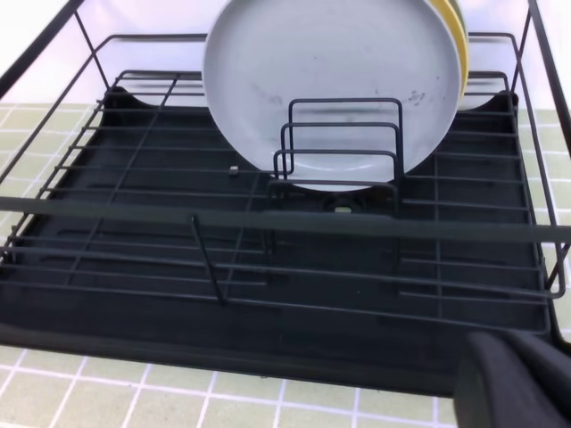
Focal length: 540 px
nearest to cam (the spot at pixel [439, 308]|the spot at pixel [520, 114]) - The spot at pixel [439, 308]
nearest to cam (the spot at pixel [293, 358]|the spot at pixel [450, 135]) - The spot at pixel [293, 358]
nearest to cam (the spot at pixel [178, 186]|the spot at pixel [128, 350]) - The spot at pixel [128, 350]
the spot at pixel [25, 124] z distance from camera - 571 mm
